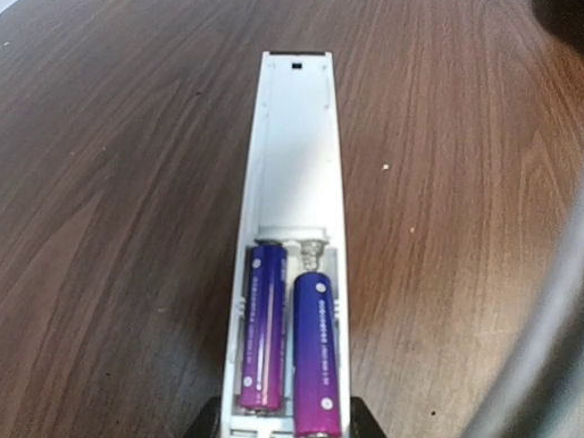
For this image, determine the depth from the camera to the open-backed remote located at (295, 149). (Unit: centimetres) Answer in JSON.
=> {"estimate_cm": 12.0}
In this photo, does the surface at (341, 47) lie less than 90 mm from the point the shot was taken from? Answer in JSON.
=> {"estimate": false}
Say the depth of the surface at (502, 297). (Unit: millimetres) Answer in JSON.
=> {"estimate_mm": 112}
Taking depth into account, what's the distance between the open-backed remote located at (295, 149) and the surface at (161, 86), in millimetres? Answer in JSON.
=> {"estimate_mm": 117}
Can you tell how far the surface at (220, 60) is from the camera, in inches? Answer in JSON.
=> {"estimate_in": 8.0}
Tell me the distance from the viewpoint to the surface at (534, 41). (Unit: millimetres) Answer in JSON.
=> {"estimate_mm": 205}
